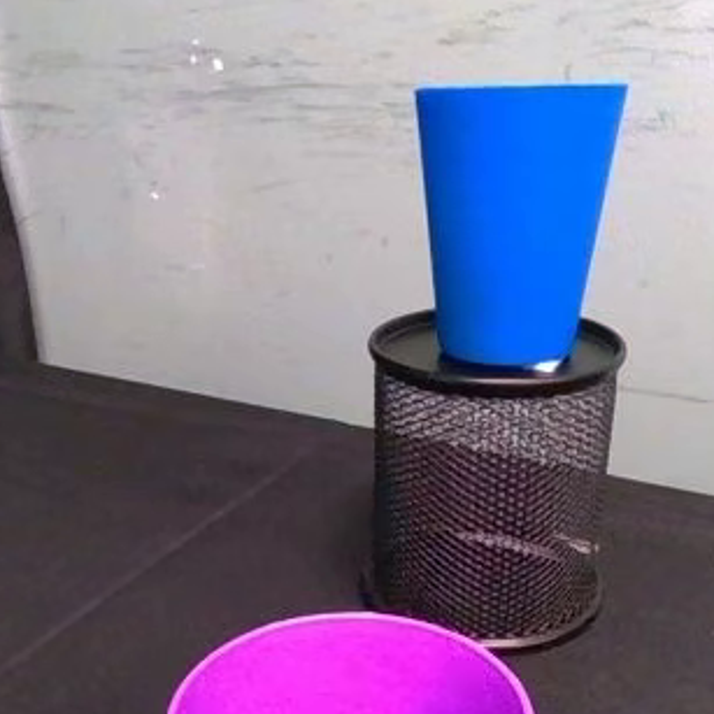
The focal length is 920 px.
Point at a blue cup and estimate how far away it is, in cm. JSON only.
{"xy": [517, 159], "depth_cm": 26.0}
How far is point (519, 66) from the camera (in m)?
0.653
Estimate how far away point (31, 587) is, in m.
0.362
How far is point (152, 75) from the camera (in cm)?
83.6
